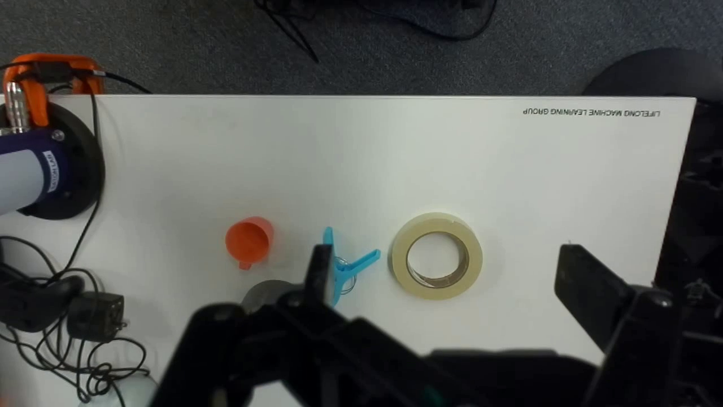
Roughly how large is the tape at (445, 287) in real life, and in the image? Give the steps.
Real size ≈ 11.7 cm
Edges: (396, 279), (474, 234)
Size in pixels = √((474 - 396)² + (279 - 234)²) = 90 px
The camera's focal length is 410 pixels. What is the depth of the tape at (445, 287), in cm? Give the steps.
Depth = focal length × real size / size in pixels = 410 × 11.7 / 90 = 53.3 cm
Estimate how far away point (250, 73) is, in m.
1.27
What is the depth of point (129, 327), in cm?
62.2
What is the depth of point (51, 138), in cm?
51.0
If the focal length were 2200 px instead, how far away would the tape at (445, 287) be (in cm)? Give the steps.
Depth = focal length × real size / size in pixels = 2200 × 11.7 / 90 = 286.0 cm
